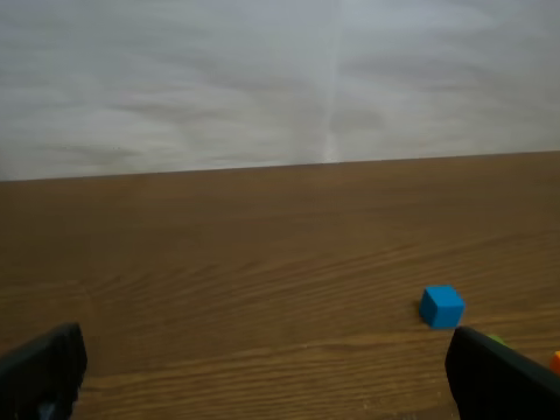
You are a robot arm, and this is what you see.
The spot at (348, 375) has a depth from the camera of 11.9 in.
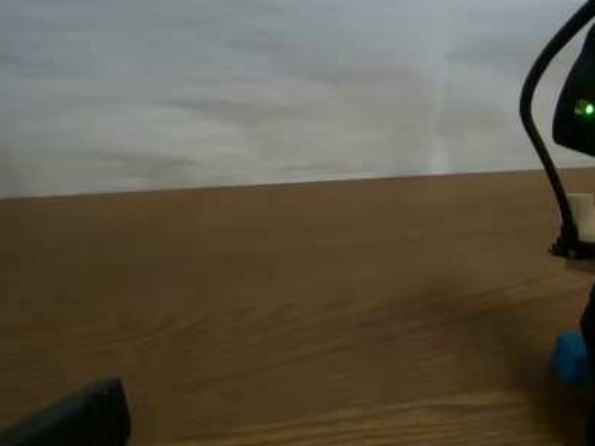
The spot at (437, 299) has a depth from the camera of 16.4 in.
